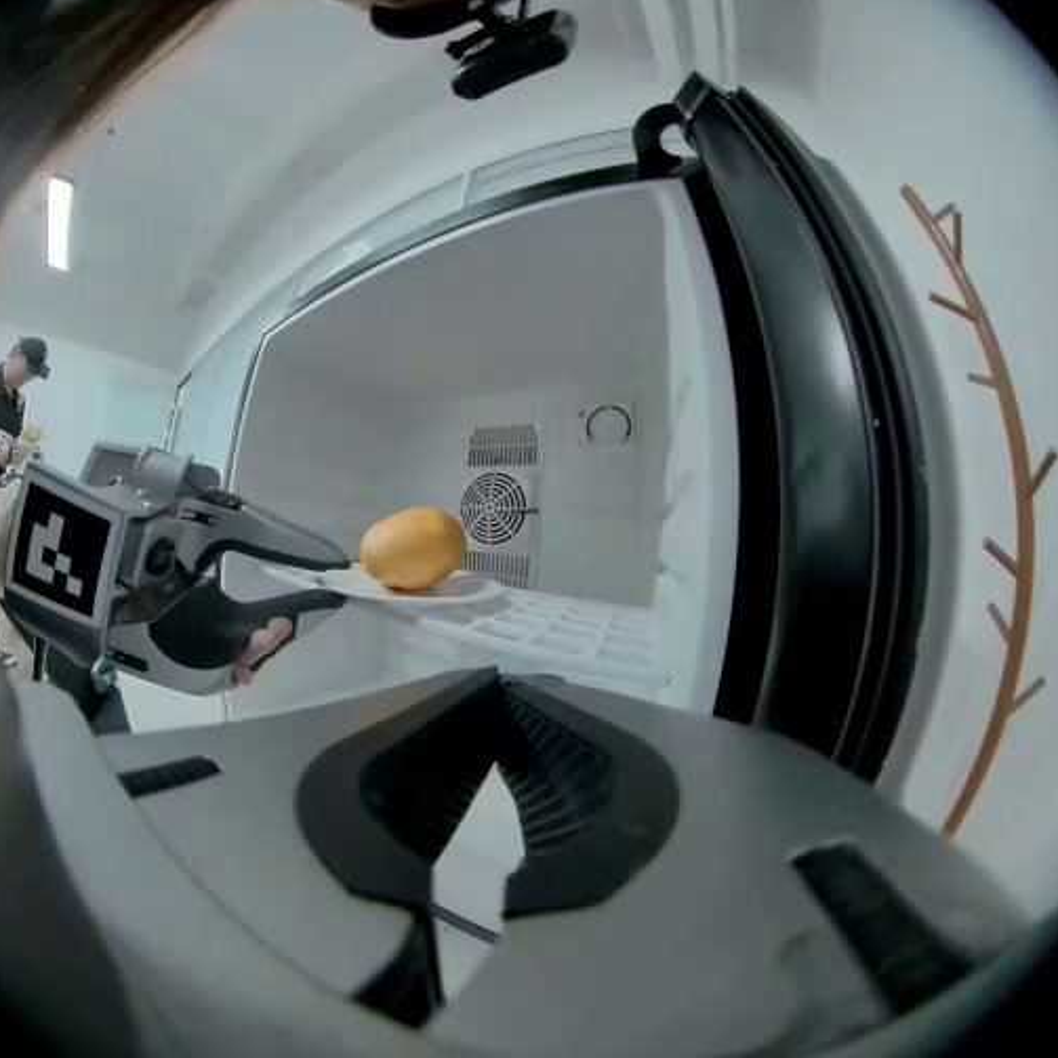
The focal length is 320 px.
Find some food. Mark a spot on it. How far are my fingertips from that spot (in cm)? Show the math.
Where the fingertips would meet: pixel (476, 664), depth: about 10.7 cm
Food: pixel (417, 547), depth: about 21.3 cm
Forward = object depth - fingertip depth = 21.3 - 10.7 = 10.6 cm
Right of the fingertips: about -4.7 cm
Down from the fingertips: about -3.1 cm
Total distance = sqrt(forward^2 + right^2 + down^2) = sqrt(10.6^2 + (-4.7)^2 + (-3.1)^2) = 12.0 cm
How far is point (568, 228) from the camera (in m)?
0.136
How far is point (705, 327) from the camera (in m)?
0.093
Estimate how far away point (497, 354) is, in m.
0.281
